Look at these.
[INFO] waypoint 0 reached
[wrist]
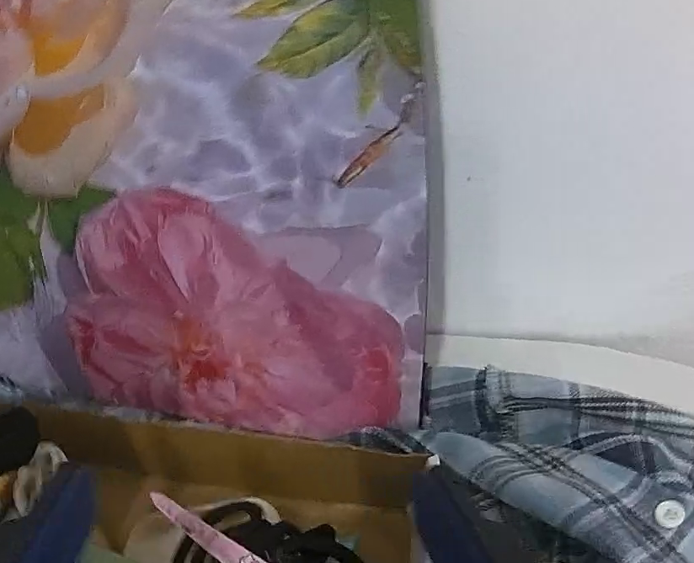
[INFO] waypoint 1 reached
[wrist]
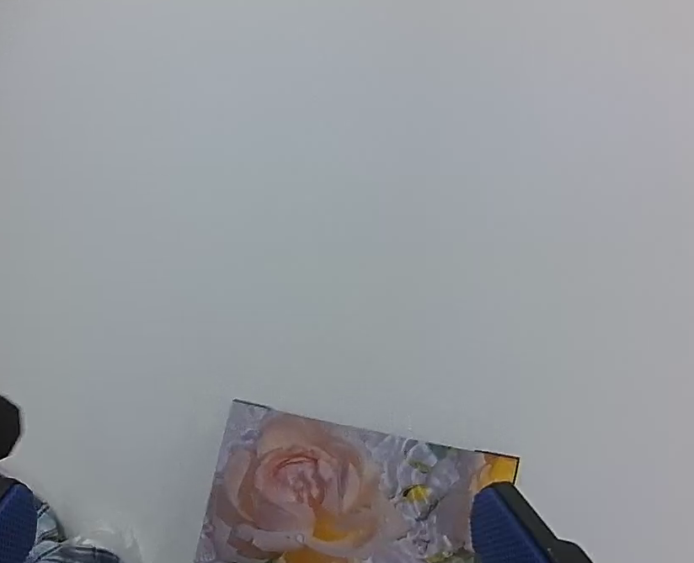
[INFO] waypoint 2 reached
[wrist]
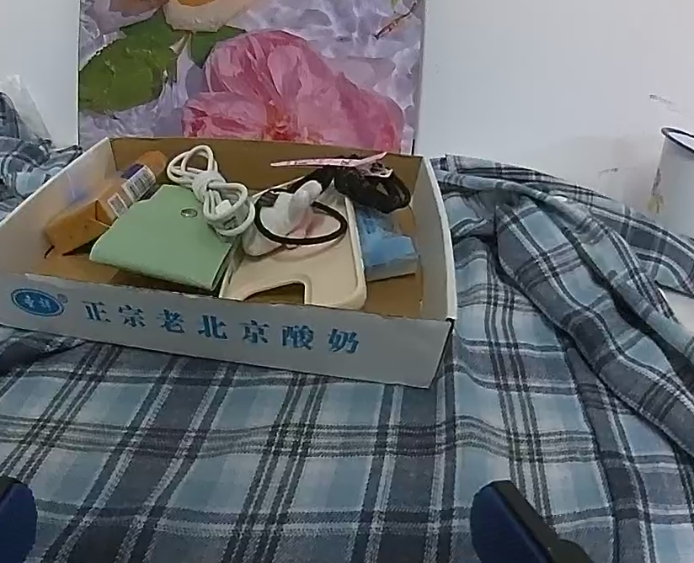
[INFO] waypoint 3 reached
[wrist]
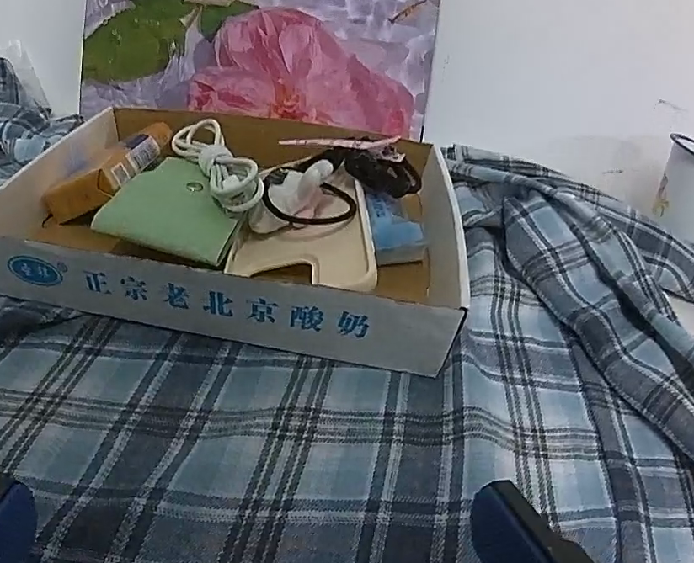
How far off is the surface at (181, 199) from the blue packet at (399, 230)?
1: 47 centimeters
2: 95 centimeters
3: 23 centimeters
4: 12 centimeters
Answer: 4
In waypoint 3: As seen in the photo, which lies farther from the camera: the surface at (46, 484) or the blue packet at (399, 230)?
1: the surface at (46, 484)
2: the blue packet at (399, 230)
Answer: 2
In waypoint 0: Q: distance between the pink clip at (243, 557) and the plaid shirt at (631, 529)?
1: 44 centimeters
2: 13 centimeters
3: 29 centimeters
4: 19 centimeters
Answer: 2
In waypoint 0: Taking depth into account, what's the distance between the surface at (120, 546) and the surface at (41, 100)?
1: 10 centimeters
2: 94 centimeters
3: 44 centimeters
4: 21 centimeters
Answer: 4
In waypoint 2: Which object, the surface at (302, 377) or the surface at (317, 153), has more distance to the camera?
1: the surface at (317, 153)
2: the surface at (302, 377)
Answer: 1
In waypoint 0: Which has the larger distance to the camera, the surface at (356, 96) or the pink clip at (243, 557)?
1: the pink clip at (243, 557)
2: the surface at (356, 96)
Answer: 2
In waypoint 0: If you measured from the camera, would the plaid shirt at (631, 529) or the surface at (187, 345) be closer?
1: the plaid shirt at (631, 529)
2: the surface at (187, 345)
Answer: 1
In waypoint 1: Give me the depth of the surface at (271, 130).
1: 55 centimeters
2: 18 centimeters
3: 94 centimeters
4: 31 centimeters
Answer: 1
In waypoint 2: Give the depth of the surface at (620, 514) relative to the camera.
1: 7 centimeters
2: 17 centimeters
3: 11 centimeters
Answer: 2
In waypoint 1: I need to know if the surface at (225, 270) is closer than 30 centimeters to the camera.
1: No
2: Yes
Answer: 1
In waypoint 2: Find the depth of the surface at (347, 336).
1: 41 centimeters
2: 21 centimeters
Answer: 2
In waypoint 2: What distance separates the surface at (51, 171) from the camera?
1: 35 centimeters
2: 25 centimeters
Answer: 1
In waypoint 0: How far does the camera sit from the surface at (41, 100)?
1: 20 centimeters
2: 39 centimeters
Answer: 1
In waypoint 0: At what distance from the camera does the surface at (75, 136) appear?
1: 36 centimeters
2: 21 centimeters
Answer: 2
